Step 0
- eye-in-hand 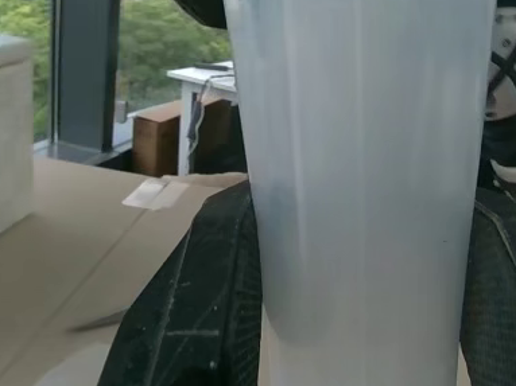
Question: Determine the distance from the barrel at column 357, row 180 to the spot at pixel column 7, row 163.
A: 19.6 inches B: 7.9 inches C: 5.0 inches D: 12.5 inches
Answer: A

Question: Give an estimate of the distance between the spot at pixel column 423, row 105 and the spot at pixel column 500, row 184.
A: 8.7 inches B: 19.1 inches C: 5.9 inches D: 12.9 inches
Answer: D

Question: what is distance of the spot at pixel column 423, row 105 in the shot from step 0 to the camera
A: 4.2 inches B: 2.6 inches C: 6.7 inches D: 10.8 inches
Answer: B

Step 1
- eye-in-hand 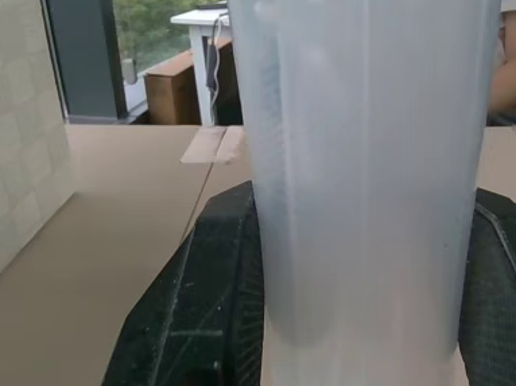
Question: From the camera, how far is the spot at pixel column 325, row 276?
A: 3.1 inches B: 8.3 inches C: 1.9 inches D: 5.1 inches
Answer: A

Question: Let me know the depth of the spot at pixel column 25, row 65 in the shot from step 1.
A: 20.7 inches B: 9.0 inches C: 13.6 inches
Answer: C

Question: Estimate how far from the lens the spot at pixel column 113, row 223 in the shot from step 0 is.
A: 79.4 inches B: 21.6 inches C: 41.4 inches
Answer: B

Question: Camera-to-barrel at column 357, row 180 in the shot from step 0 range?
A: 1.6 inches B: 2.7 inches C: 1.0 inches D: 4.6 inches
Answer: B

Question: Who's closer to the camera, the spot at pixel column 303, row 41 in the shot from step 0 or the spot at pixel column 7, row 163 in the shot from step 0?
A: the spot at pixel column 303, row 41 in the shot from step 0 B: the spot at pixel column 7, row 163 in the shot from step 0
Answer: A

